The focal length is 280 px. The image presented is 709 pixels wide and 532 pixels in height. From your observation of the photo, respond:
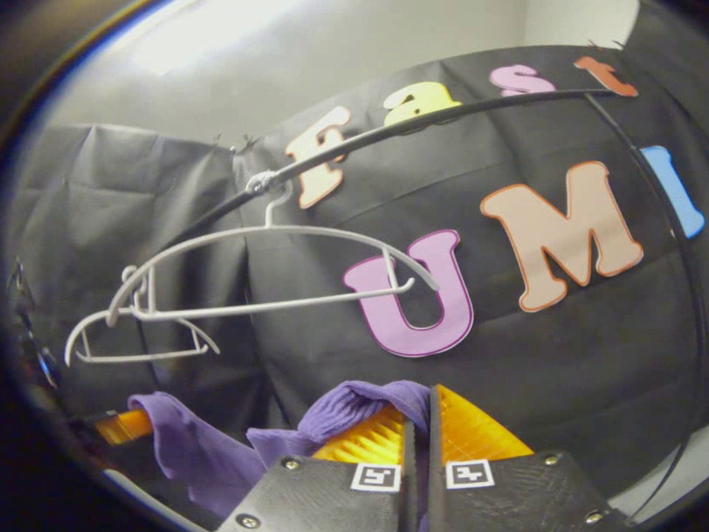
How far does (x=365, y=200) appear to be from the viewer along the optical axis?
0.682m

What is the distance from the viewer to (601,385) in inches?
13.59

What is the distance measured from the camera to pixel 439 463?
0.060m

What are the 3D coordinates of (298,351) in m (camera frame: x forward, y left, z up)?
(0.683, 0.156, -0.250)

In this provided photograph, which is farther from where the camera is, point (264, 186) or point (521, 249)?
point (521, 249)

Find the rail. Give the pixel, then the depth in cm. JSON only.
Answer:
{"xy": [417, 126], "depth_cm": 27.5}

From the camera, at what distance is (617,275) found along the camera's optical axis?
0.365 metres

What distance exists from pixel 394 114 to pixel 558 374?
2.940 ft

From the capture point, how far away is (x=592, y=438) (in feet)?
1.045

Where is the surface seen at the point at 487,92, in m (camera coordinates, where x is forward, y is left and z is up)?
(0.591, -0.353, 0.603)

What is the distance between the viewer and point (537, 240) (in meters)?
0.457

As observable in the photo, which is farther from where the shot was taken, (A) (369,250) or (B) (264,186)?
(A) (369,250)

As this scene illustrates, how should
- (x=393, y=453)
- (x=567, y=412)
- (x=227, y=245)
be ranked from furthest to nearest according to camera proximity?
(x=227, y=245) > (x=567, y=412) > (x=393, y=453)

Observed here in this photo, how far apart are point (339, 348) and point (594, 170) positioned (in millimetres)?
782

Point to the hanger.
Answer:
(279, 267)

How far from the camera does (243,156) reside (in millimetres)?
1017

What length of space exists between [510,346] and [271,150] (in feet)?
3.427

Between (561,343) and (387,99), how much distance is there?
92.8 cm

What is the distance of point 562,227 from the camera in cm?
43.2
